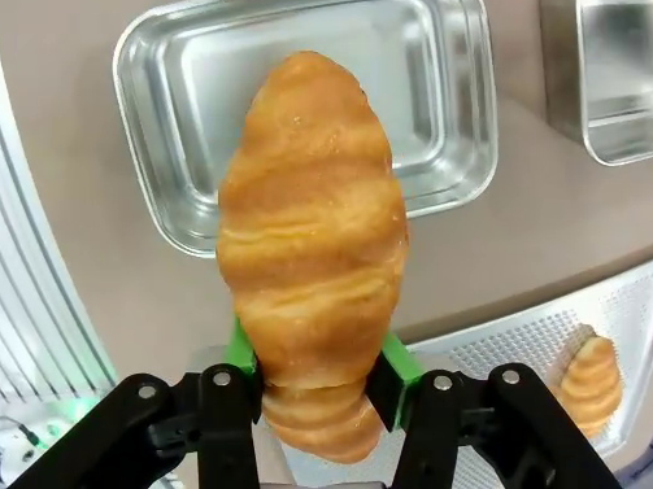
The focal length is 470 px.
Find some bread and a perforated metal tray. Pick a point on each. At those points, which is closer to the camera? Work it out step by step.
Bread: at (312, 249), depth ≈ 10.9 cm
Perforated metal tray: at (626, 308), depth ≈ 37.1 cm
Comparison: 10.9 < 37.1
Closer to the camera: bread
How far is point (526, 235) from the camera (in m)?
0.328
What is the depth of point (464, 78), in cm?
24.9
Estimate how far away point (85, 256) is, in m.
0.293
